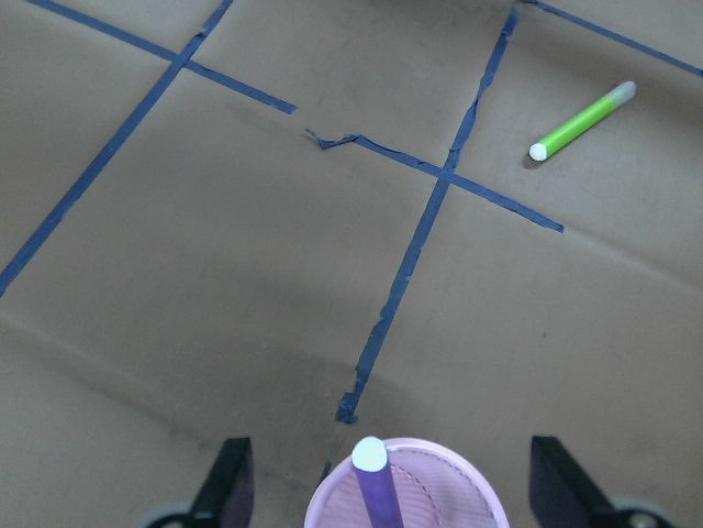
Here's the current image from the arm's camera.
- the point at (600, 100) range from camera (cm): 45.2
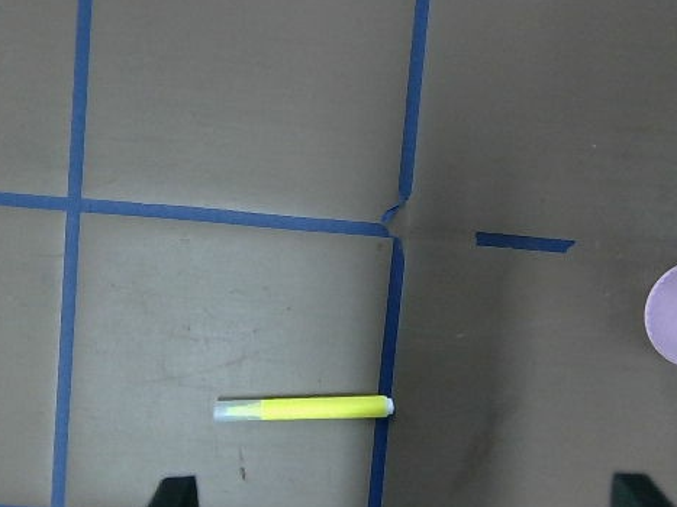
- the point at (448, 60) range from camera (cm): 48.1
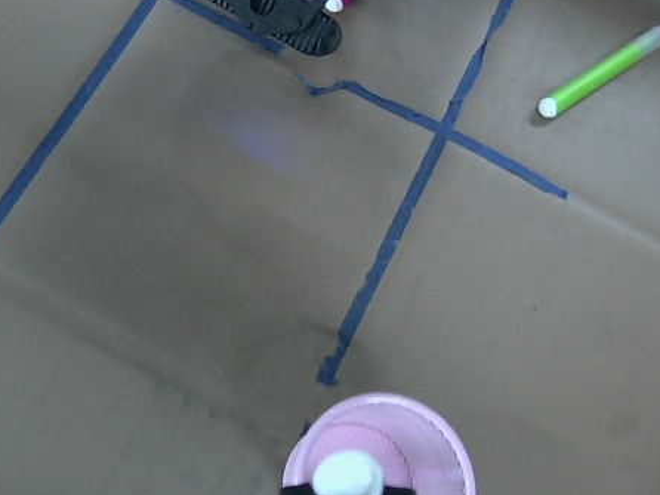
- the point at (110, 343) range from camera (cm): 42.7
